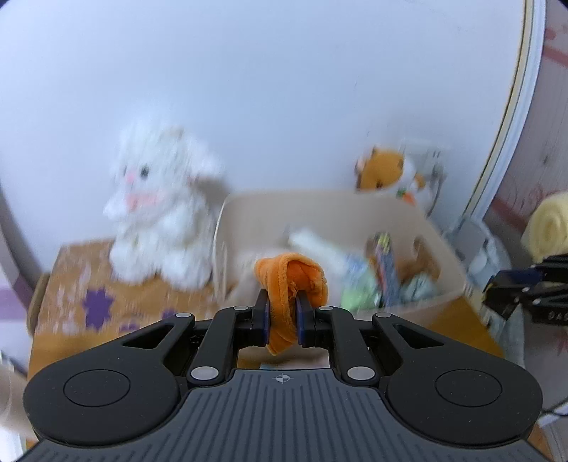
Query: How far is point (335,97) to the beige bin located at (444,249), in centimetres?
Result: 28.7
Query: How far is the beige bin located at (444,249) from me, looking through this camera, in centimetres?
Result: 31.9
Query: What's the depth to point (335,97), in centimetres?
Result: 38.7
